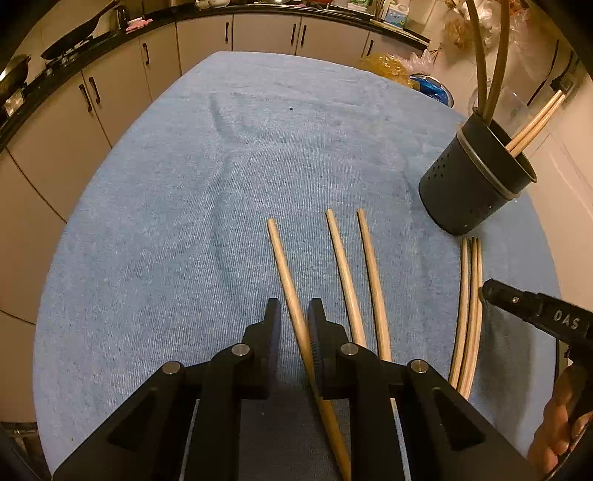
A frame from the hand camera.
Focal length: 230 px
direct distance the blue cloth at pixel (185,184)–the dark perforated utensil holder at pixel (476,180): 226 mm
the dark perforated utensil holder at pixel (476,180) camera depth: 128 mm
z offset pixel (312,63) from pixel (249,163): 142 mm
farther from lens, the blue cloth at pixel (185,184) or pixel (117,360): the blue cloth at pixel (185,184)
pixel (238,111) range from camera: 211 mm
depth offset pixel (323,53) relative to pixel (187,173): 755 mm
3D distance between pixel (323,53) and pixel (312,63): 955 mm
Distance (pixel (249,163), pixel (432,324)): 191 mm
